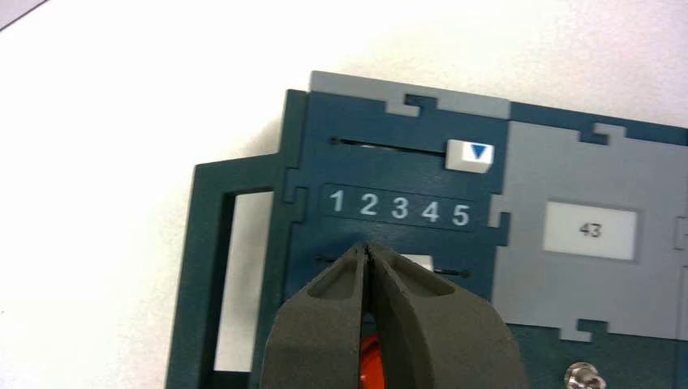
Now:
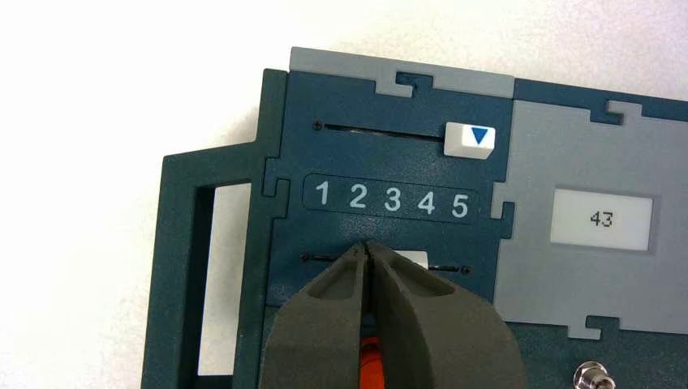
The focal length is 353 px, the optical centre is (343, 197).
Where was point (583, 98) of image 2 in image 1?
[572, 120]
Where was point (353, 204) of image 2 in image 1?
[364, 211]
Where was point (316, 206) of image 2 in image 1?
[330, 212]
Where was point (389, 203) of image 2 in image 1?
[397, 211]
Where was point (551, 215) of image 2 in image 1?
[544, 226]
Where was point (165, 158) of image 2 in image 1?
[196, 166]
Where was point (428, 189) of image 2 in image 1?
[432, 199]
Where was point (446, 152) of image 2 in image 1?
[448, 166]
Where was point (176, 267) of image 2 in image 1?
[202, 265]
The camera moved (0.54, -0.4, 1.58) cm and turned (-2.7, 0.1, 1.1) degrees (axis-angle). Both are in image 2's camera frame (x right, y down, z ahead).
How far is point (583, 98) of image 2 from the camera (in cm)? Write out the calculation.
In image 1: (572, 120)
Lens distortion: small
Without the rotation = (572, 120) rotated by (2.7, -0.1, -1.1) degrees = (572, 98)
Shift in x = 572 − 583 = -11 px
Pixels from centre = 572 − 343 = 229 px
Depth = (focal length × move right − pixels from centre × move ahead) ÷ shift = (353 × 0.54 − 229 × 1.58) ÷ (-11) = (190.62 − 361.82) ÷ (-11) = -171.2 ÷ (-11) = 15.6 cm
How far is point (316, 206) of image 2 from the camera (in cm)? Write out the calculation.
In image 1: (330, 212)
Lens distortion: small
Without the rotation = (330, 212) rotated by (2.7, -0.1, -1.1) degrees = (330, 196)
Shift in x = 330 − 316 = 14 px
Pixels from centre = 330 − 343 = -13 px
Depth = (focal length × move right − pixels from centre × move ahead) ÷ shift = (353 × 0.54 − (-13) × 1.58) ÷ 14 = (190.62 − (-20.54)) ÷ 14 = 211.16 ÷ 14 = 15.1 cm
